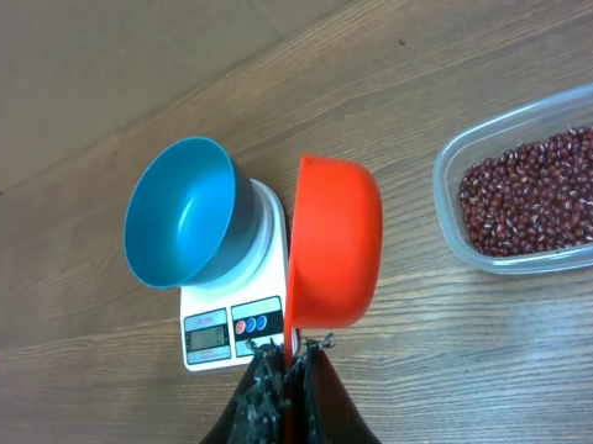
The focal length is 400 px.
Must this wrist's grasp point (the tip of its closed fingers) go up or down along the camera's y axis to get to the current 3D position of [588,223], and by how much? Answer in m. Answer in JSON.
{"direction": "up", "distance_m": 0.033}

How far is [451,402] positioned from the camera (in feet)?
1.061

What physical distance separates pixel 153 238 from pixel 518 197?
383 millimetres

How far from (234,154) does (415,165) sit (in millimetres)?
259

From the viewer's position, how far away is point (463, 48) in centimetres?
41.5

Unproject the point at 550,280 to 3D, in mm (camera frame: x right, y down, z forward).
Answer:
(200, 46, 312)

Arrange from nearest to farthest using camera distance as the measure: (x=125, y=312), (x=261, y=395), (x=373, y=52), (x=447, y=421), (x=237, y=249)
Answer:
(x=261, y=395) → (x=447, y=421) → (x=237, y=249) → (x=373, y=52) → (x=125, y=312)

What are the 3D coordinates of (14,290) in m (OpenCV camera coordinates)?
(-0.547, 0.133, 0.779)

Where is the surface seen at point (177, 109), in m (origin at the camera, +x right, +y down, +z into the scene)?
(-0.197, -0.187, 0.663)

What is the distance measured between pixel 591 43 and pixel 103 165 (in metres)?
0.733

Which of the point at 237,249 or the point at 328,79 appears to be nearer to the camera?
the point at 237,249

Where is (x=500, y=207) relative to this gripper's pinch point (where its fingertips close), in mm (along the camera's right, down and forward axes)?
(157, -45, 211)

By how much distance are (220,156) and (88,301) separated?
374 mm

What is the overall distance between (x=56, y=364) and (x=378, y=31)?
67.7 centimetres

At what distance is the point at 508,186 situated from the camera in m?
0.309

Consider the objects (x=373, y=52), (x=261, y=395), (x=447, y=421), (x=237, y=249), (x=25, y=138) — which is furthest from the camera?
(x=25, y=138)

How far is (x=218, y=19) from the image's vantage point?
1.782 ft

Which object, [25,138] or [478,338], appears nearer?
[478,338]

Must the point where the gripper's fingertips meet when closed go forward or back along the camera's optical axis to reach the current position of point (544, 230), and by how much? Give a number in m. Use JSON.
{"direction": "forward", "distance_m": 0.188}

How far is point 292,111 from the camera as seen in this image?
52.0 centimetres

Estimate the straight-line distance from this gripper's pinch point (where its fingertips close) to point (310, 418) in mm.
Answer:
31

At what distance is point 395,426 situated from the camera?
341 millimetres

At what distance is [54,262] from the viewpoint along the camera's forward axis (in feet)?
2.389

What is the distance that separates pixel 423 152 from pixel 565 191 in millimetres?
146

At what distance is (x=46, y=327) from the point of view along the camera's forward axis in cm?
67.8

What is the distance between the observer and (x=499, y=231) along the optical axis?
301 mm

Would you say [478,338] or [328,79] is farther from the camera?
[328,79]
